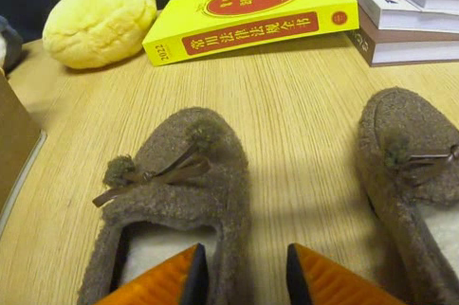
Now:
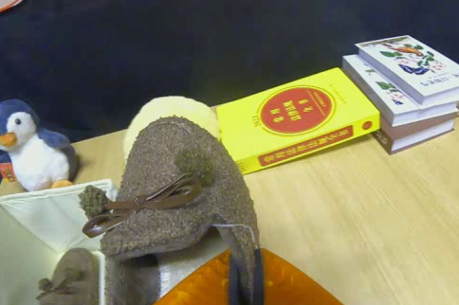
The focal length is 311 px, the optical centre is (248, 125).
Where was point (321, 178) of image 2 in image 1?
[261, 77]
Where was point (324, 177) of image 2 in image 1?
[266, 77]
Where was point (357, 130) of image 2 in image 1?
[324, 22]
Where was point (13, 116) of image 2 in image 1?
out of view
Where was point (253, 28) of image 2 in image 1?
out of view
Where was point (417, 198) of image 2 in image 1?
hidden
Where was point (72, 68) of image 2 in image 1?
out of view
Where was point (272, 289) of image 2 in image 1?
on the gripper
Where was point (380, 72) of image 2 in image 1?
out of view
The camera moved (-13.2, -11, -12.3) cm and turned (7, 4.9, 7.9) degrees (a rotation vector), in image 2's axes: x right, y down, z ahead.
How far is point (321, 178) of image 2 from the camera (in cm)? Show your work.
Match in image 1: (261, 77)
Lens distortion: too large to triangulate
Estimated depth ≈ 45.8 cm
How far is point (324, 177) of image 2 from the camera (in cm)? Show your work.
Match in image 1: (266, 77)
Lens distortion: too large to triangulate
Estimated depth ≈ 45.7 cm
